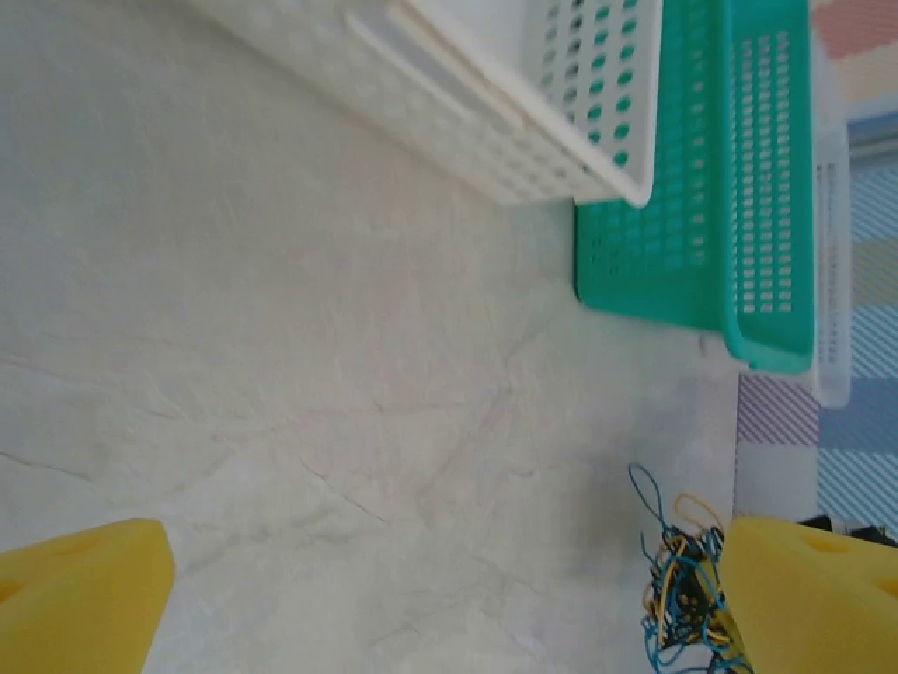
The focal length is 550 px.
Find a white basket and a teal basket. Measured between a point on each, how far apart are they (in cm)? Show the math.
White basket: at (831, 372), depth ≈ 65.7 cm
Teal basket: at (716, 256), depth ≈ 28.0 cm
Gap in the image plane ≈ 34.0 cm
Depth gap = 65.7 - 28.0 = 37.7 cm
Total distance = √(gap in the image plane² + depth gap²) = √(34.0² + 37.7²) = 50.8 cm
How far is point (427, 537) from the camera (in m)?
0.260
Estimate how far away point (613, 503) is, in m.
0.409
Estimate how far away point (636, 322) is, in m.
0.444
